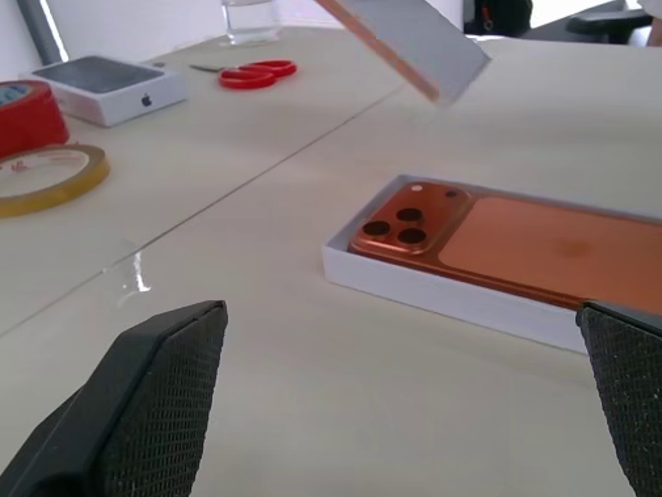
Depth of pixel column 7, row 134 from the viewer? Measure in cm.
It's about 43.9 centimeters away.
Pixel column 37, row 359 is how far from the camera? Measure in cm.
It's 23.8 centimeters away.
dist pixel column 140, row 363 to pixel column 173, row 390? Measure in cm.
Roughly 0.8 centimeters in a straight line.
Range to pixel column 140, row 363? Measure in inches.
Approximately 2.8 inches.
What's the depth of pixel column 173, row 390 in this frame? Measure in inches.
Roughly 3.0 inches from the viewpoint.
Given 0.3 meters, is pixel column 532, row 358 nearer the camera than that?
yes
